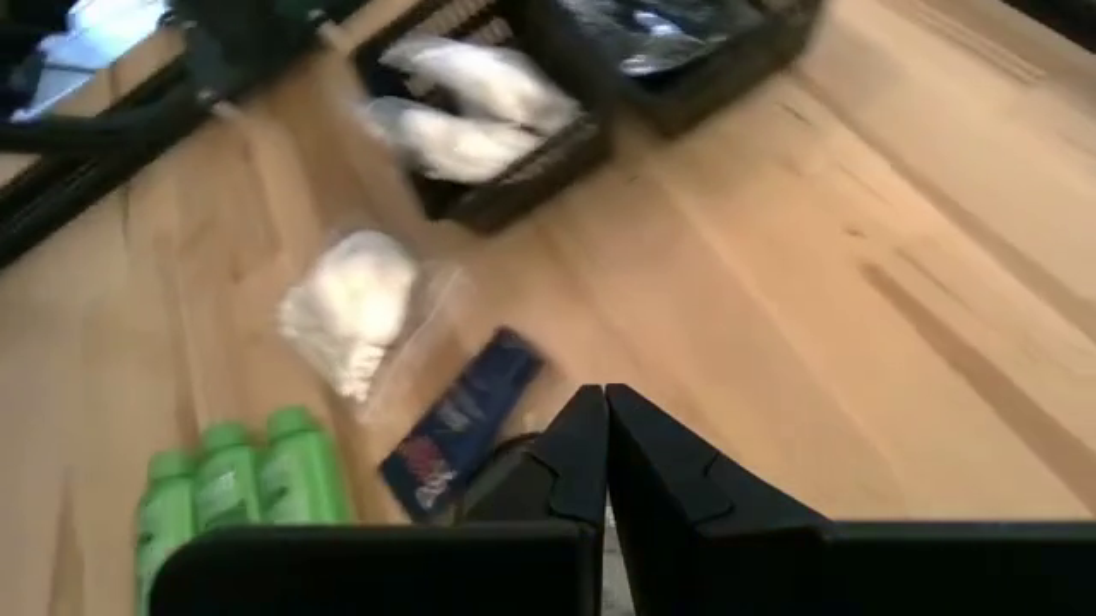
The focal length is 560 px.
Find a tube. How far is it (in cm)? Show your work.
Location: (463, 420)
Endpoints: (399, 502), (534, 348)
Span in the image = √((534 − 399)² + (502 − 348)²) = 205 px
Physical span ≈ 10.0 cm
Depth = focal length × physical span ÷ span in the image = 560 × 10.0 ÷ 205 = 27.3 cm
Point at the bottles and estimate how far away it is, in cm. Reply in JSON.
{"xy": [232, 488], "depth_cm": 28.1}
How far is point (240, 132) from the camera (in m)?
0.441
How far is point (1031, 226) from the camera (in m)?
0.228
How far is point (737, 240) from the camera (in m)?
0.269
